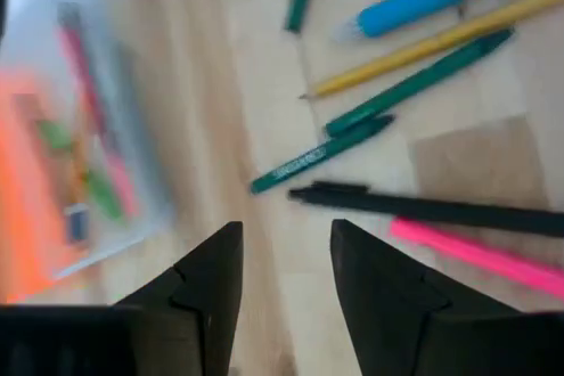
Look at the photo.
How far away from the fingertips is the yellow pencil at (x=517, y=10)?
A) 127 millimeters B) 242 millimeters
A
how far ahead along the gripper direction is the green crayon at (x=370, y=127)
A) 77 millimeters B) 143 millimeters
A
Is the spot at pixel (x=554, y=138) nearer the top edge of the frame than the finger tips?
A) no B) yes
B
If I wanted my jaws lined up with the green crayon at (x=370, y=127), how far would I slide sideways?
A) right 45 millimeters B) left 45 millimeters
A
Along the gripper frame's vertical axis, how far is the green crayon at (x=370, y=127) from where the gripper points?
up 17 millimeters
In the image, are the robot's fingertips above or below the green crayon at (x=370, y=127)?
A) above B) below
B
